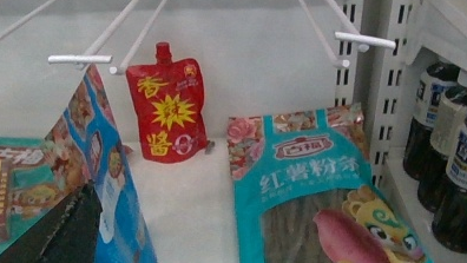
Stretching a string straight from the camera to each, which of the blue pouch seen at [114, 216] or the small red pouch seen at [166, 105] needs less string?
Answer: the blue pouch
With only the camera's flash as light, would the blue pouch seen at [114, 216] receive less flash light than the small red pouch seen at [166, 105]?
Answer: no
